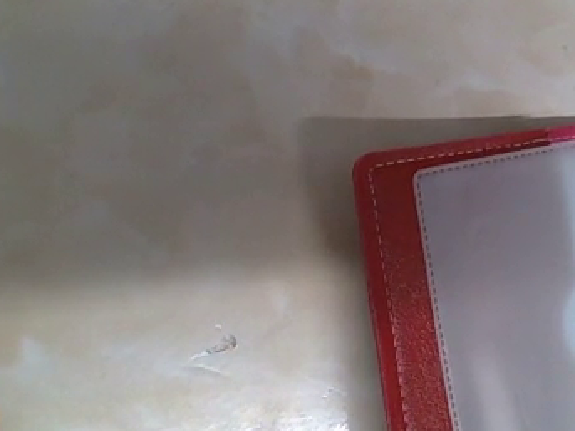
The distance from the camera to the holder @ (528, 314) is 17.3 cm.
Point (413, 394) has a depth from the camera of 16.4 cm.
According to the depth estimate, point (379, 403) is 17.3 cm from the camera.
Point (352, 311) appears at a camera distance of 17.0 cm.
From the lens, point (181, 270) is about 16.0 cm away.
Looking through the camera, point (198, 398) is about 16.4 cm away.
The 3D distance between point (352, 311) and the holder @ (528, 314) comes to 4.7 cm.
